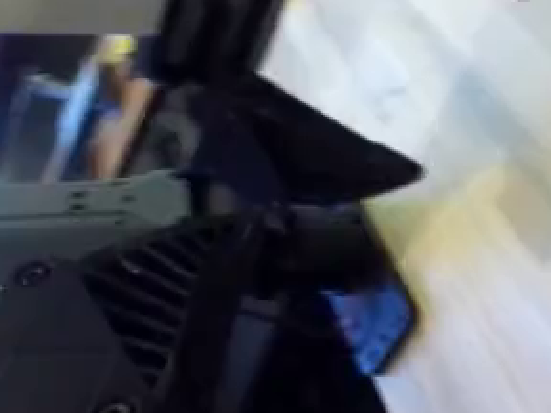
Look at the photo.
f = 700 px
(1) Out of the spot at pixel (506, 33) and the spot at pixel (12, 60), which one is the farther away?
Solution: spot at pixel (12, 60)
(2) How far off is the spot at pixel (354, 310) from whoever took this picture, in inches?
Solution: 21.6
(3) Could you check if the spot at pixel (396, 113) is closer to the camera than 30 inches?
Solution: yes
